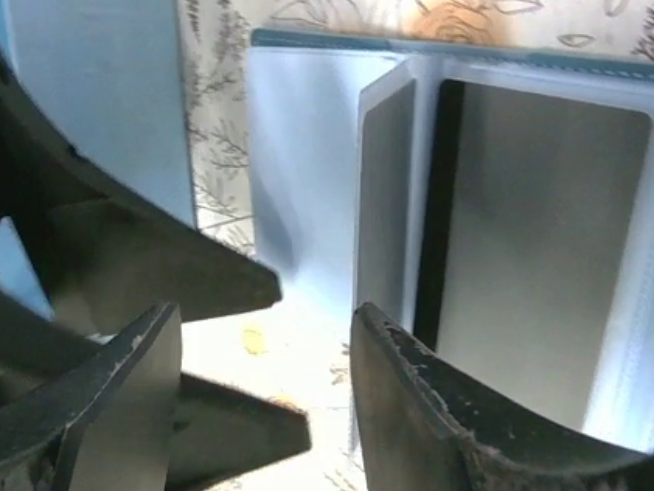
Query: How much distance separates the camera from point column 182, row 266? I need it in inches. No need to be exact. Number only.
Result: 8
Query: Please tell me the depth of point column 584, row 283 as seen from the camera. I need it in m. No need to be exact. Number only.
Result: 0.16
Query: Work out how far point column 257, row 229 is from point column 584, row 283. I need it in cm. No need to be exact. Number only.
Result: 12
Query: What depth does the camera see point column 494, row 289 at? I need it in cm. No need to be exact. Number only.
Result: 18
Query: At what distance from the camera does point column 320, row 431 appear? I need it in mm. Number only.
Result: 272
